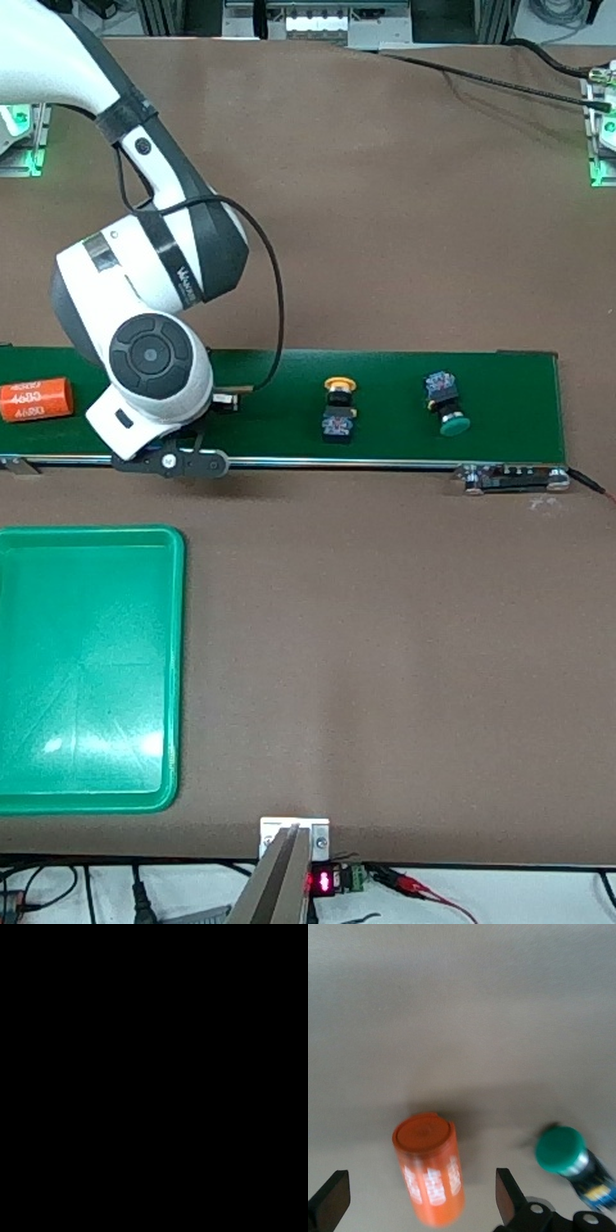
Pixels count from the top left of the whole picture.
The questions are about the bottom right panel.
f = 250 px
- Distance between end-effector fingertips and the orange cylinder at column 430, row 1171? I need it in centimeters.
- 0.5 centimeters
